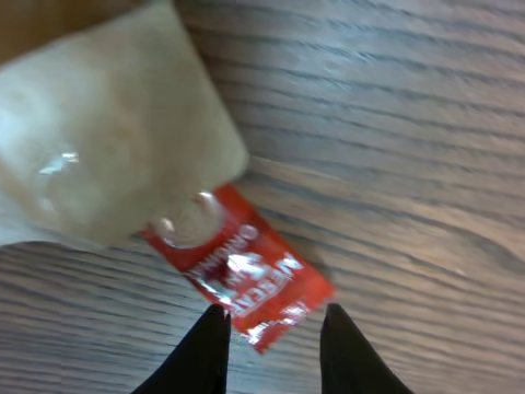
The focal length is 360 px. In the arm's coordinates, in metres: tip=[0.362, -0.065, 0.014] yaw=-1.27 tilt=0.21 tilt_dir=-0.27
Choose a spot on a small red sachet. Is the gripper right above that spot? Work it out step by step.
Small red sachet: pixel (244, 268)
Where the gripper would land: (263, 291)
Error right in the picture ~ -0.006 m
Error up in the picture ~ 0.009 m
Picture right, in the arm's axes = (cos(yaw), sin(yaw)) = (cos(-1.27), sin(-1.27)) = (0.296, -0.955)
Picture up, in the arm's axes = (-sin(yaw), cos(yaw)) = (0.955, 0.296)
Move = error right * picture right + error up * picture up = -0.006 * (0.296, -0.955) + 0.009 * (0.955, 0.296) = (0.007, 0.008) m
Target = tip + move = (0.362, -0.065) + (0.007, 0.008) = (0.369, -0.057) m
Distance to move = sqrt(0.007**2 + 0.008**2) = 0.011 m
Lined up (within 0.02 m)? 0.011 < 0.02, so yes
